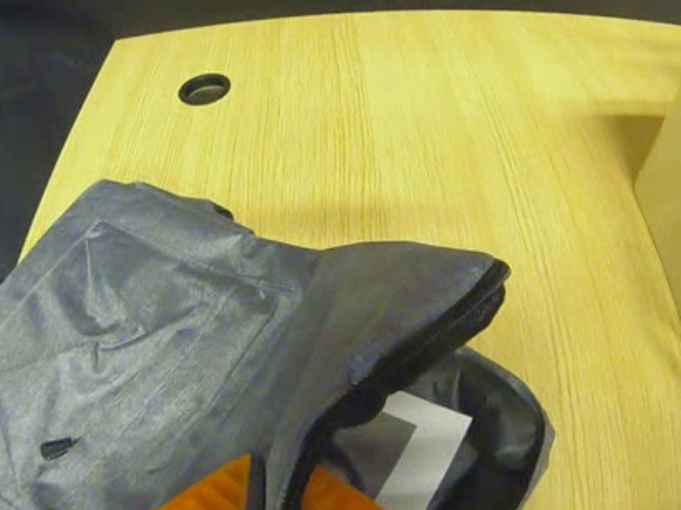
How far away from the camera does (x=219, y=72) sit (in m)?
0.584

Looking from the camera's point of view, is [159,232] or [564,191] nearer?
[159,232]

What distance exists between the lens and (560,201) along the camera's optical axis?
0.452m

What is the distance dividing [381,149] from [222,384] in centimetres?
29.5

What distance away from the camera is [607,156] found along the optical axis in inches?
18.83

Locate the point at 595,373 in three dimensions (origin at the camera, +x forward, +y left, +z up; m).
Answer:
(0.364, -0.197, -0.101)

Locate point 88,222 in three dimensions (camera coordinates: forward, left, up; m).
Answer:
(0.360, 0.186, 0.027)

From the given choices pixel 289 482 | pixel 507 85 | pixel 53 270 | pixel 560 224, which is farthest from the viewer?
pixel 507 85

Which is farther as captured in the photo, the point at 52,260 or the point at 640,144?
the point at 640,144

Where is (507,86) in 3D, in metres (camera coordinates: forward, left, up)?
(0.539, -0.189, 0.207)

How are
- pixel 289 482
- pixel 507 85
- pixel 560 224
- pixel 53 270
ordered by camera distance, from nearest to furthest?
1. pixel 289 482
2. pixel 53 270
3. pixel 560 224
4. pixel 507 85

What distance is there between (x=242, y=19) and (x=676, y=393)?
66.0 cm

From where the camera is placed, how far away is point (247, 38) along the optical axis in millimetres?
619

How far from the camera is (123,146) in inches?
20.74

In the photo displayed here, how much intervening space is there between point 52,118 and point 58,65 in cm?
11.2

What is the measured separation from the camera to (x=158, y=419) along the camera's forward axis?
0.990ft

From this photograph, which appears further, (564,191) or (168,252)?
(564,191)

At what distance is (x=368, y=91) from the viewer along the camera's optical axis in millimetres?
543

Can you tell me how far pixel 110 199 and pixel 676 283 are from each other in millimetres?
468

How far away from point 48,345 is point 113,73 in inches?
17.95

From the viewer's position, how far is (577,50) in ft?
1.883

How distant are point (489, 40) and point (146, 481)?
2.055 ft

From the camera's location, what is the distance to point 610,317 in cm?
38.8
